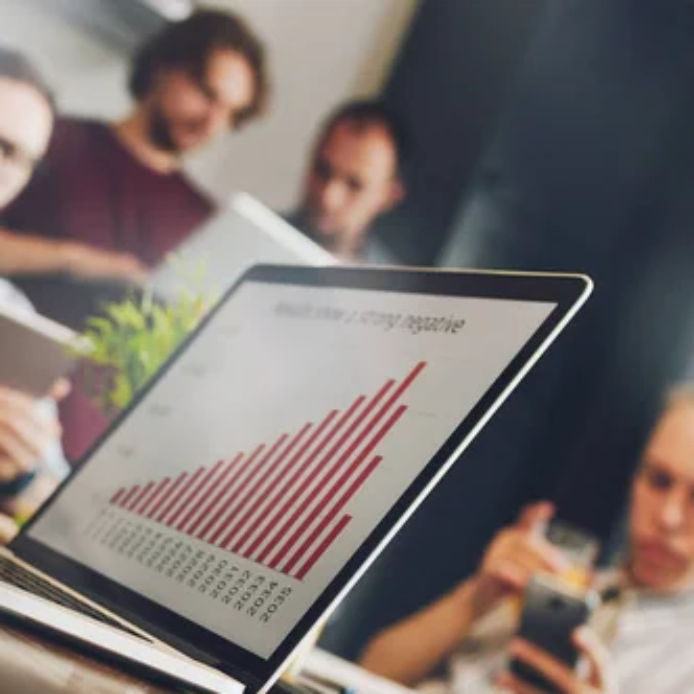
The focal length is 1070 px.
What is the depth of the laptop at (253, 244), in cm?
149.2
